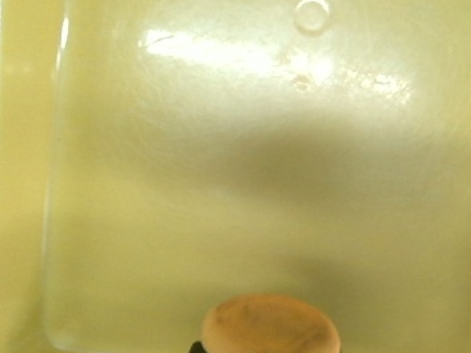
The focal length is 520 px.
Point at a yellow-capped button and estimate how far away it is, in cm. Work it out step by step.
Position in the image: (270, 343)
Endpoints: (202, 333), (341, 350)
Size in pixels = √((341 − 202)² + (350 − 333)²) = 140 px
Actual size ≈ 3.8 cm
Depth = focal length × actual size ÷ size in pixels = 520 × 3.8 ÷ 140 = 14.1 cm
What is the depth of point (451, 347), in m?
0.25
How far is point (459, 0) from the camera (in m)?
0.22
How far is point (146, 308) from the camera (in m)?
0.24
